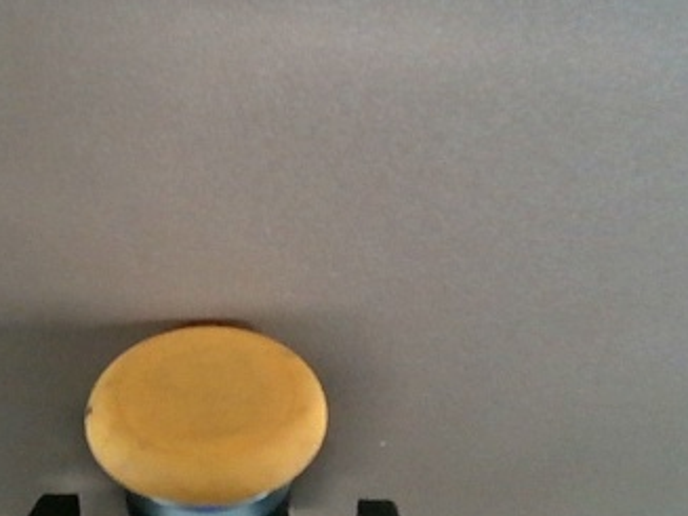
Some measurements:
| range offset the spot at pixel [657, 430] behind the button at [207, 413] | 5.3 centimeters. |
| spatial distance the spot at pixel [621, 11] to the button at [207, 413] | 8.7 centimeters. |
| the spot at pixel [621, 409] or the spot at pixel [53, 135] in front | The spot at pixel [53, 135]. |
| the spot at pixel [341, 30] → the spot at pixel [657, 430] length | 11.2 centimeters. |
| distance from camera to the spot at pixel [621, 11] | 12.6 centimeters. |
